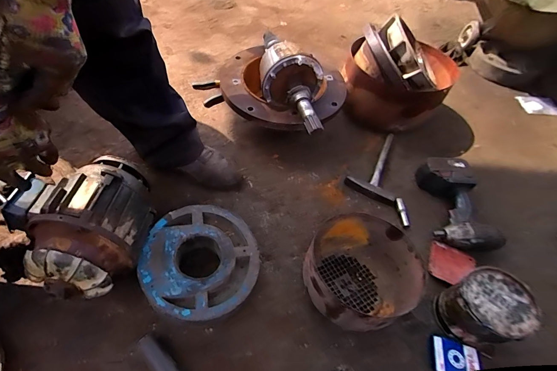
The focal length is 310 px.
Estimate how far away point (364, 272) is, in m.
0.565
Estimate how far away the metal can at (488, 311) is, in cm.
57.8
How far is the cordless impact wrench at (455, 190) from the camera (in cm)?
76.1
